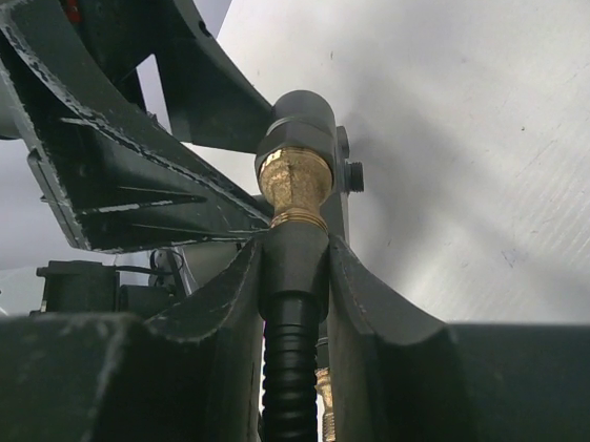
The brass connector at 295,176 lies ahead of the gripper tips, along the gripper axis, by 0.01 meters.
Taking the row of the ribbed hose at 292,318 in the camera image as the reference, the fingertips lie above it.
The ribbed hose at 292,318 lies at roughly 0.10 meters from the camera.
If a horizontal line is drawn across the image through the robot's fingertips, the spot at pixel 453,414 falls below it.
